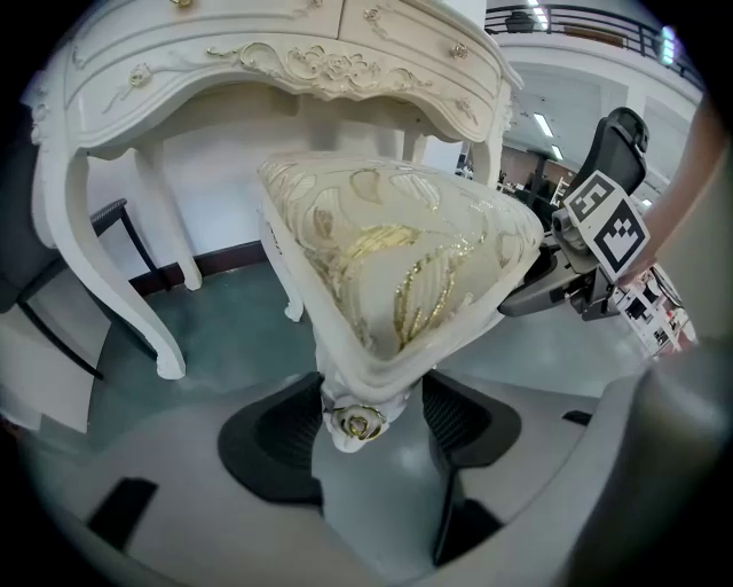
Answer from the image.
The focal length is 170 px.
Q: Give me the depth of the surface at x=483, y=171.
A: 36.8 centimeters.
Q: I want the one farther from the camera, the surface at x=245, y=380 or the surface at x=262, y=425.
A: The surface at x=245, y=380.
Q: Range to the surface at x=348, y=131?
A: 50.6 centimeters.
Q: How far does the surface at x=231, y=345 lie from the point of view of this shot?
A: 41.3 centimeters.
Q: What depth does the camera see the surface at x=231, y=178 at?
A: 43.7 centimeters.
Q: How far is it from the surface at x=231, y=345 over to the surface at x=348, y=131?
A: 81.9 centimeters.
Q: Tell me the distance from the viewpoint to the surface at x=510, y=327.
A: 59.5 centimeters.
